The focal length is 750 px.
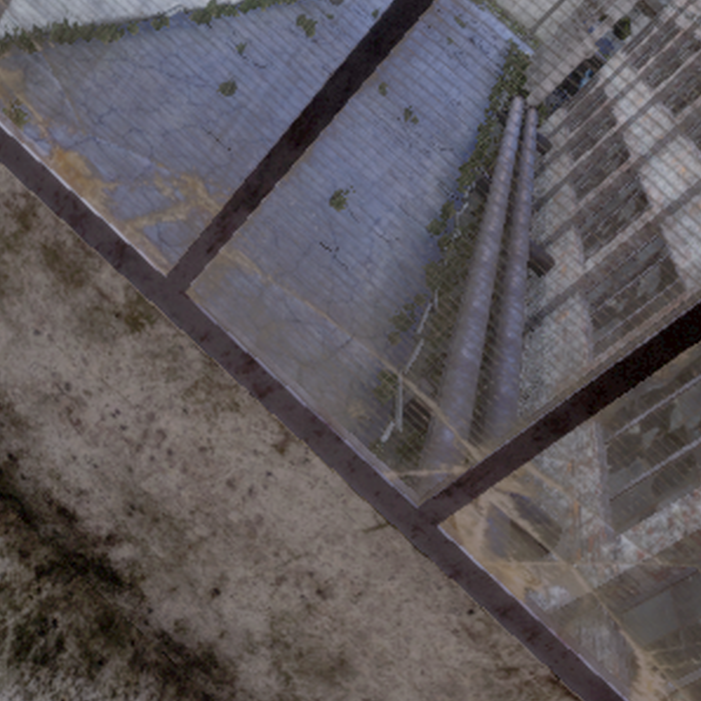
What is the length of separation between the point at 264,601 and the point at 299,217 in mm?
13411

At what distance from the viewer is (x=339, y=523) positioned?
173 centimetres

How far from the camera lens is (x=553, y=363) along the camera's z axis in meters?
15.6

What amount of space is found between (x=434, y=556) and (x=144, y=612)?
81 cm

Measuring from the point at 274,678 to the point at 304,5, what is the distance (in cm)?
2703

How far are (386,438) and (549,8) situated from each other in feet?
219

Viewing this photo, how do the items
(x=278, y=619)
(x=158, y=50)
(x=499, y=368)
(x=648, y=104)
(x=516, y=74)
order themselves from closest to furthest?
(x=278, y=619), (x=499, y=368), (x=158, y=50), (x=648, y=104), (x=516, y=74)

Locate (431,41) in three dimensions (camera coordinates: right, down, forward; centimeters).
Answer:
(410, -1580, 3678)

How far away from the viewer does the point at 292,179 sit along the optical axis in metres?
15.7

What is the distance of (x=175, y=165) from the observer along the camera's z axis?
12.9 m

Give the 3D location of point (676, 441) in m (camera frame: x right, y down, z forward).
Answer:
(6.78, 1.72, 17.30)

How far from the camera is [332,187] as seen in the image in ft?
55.5

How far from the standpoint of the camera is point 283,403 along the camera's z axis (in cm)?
162

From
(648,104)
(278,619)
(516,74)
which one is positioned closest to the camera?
(278,619)

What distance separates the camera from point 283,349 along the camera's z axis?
1174 centimetres

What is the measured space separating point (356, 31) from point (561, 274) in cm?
1459

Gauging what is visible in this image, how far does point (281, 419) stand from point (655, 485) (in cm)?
1453

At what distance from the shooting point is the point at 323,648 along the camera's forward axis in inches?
75.4

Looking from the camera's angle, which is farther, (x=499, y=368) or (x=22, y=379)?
(x=499, y=368)

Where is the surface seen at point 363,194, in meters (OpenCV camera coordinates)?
(0.27, -3.83, 17.86)

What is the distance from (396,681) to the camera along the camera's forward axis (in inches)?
74.8

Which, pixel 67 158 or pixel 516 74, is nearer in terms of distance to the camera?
pixel 67 158

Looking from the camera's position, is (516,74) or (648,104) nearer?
(648,104)
